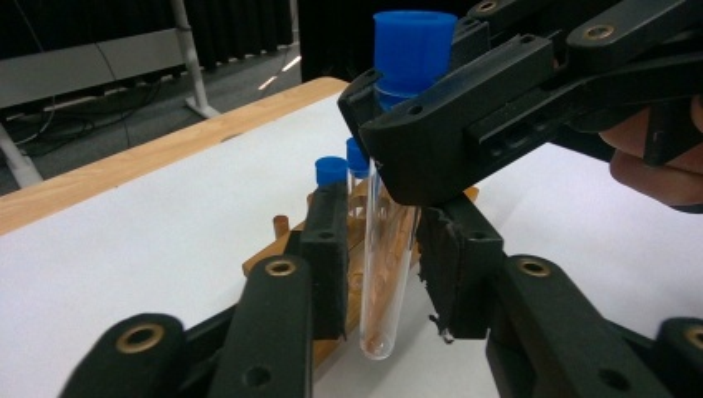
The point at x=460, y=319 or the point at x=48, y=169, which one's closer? The point at x=460, y=319.
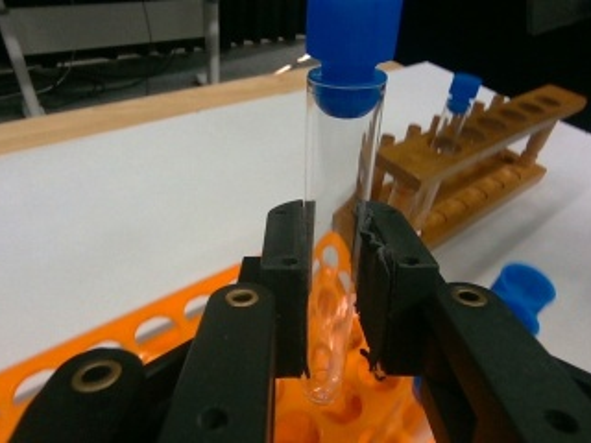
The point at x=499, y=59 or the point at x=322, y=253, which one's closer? The point at x=322, y=253.
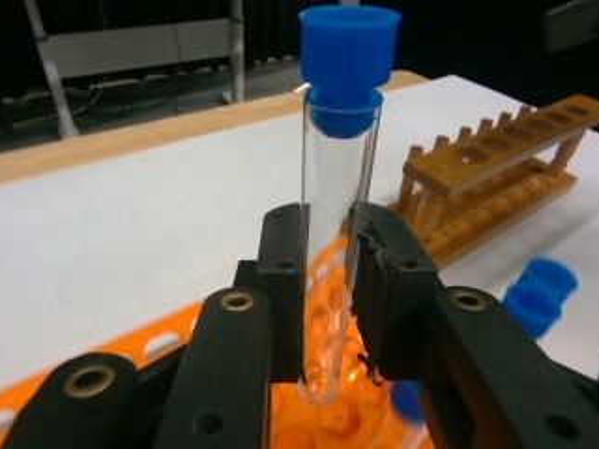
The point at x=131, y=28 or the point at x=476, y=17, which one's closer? The point at x=476, y=17.
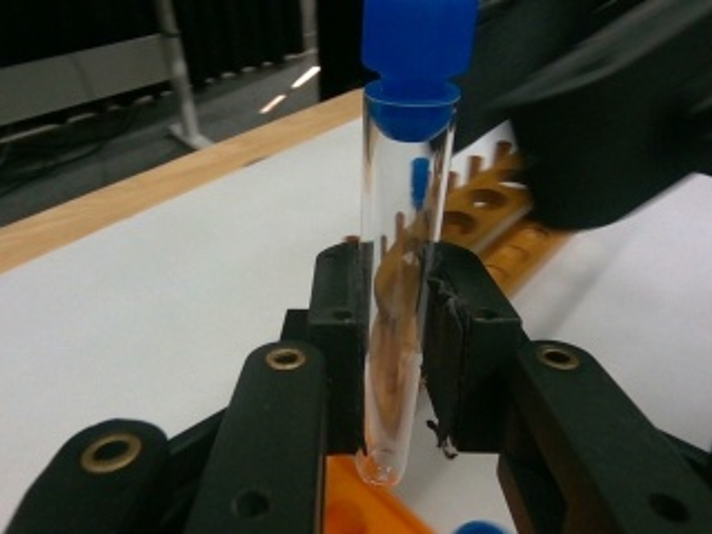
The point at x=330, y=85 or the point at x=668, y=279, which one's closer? The point at x=668, y=279.
